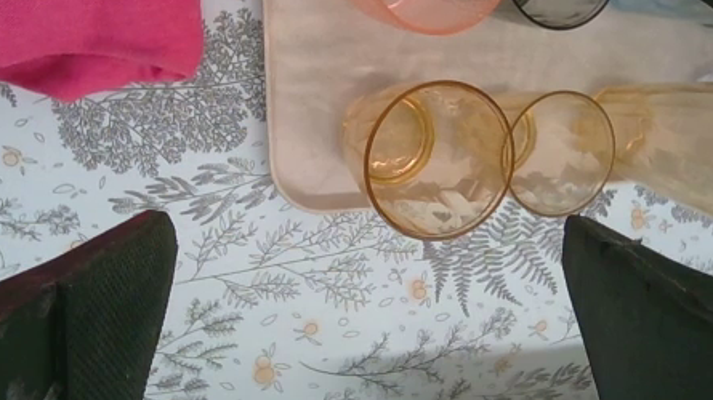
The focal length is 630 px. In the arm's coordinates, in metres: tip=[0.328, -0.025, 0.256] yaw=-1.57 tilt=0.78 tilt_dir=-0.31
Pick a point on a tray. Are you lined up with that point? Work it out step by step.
Tray: at (321, 66)
Going straight down, the gripper lands at: (253, 126)
Gap right in the picture ≈ 0.042 m
Gap up in the picture ≈ 0.036 m
Picture right, in the arm's axes = (cos(yaw), sin(yaw)) = (cos(-1.57), sin(-1.57)) = (0.001, -1.000)
Picture up, in the arm's axes = (-sin(yaw), cos(yaw)) = (1.000, 0.001)
Move = gap right × picture right + gap up × picture up = 0.042 × (0.001, -1.000) + 0.036 × (1.000, 0.001) = (0.036, -0.042) m
New position = tip + move = (0.328, -0.025) + (0.036, -0.042) = (0.364, -0.067) m
Distance to move = √(0.036² + (-0.042)²) = 0.055 m
Lined up (within 0.02 m)? 0.055 ≥ 0.02, so no
